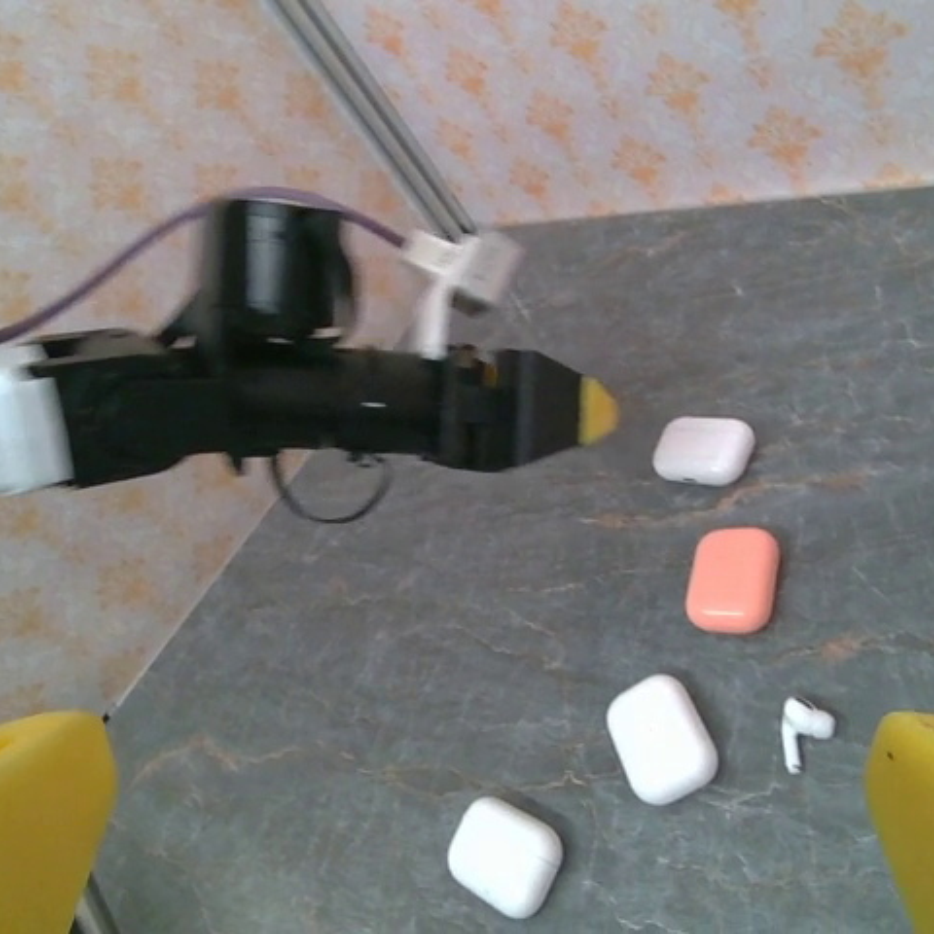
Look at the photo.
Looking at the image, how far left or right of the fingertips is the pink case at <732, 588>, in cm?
right 12.7 cm
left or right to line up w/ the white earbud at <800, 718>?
right
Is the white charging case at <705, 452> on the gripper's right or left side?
right
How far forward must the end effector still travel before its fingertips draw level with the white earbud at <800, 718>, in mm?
188 mm
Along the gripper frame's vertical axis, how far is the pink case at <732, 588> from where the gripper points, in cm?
down 15.9 cm
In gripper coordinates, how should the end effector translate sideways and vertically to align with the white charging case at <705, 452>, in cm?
right 13.2 cm; down 12.4 cm
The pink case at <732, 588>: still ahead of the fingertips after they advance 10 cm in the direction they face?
yep
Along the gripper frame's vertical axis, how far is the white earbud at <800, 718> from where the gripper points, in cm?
down 18.2 cm
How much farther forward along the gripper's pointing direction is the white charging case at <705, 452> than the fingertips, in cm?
34.6 cm
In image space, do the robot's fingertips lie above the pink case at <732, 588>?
nope
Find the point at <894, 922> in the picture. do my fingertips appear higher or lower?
higher
